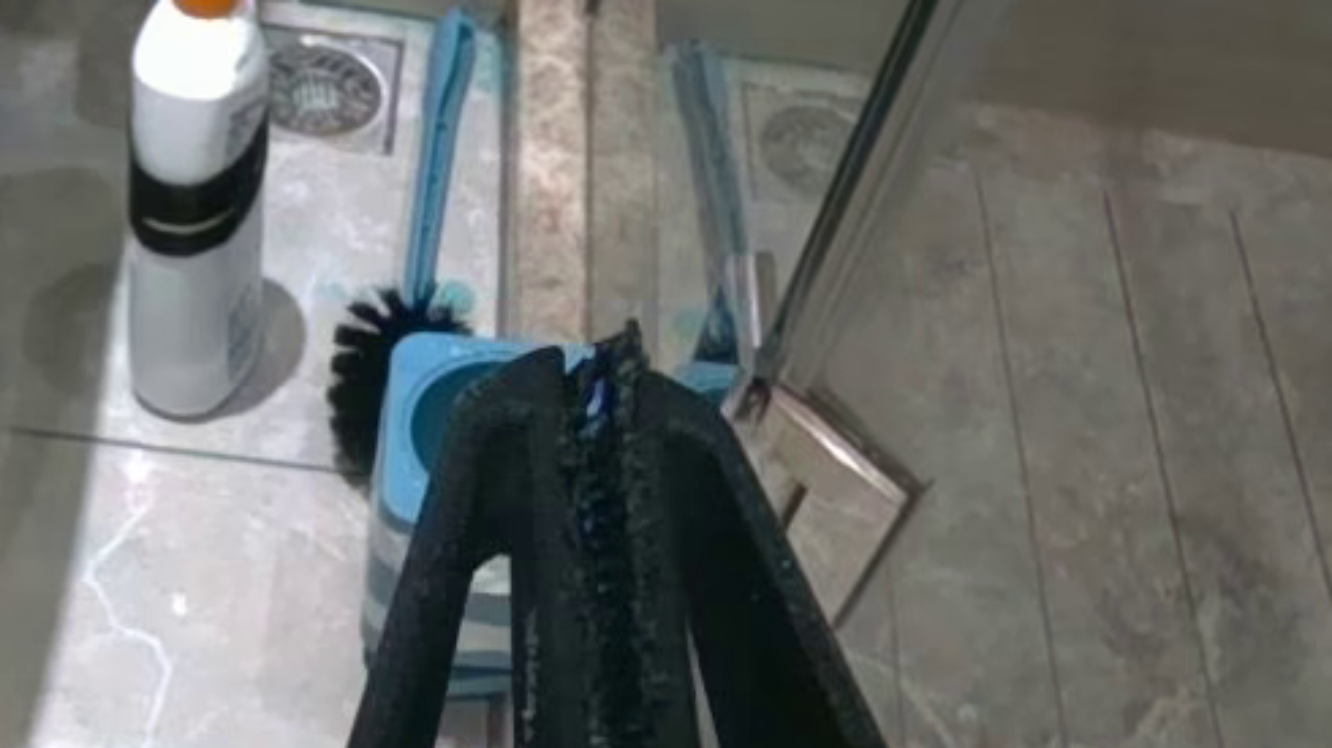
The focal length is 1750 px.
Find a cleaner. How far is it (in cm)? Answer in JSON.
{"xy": [197, 186], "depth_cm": 79.5}
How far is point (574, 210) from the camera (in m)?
0.970
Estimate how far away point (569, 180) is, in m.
0.980
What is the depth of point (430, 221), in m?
1.000
